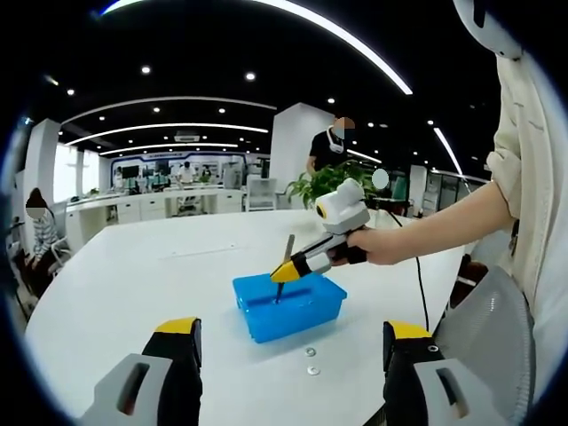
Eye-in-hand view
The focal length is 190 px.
estimated depth of the spot at <449, 201> (mm) = 4119
closer: the tweezers at <288, 246> or the spot at <285, 114> = tweezers at <288, 246>
camera-to-container at <293, 321> distance (mm) = 253
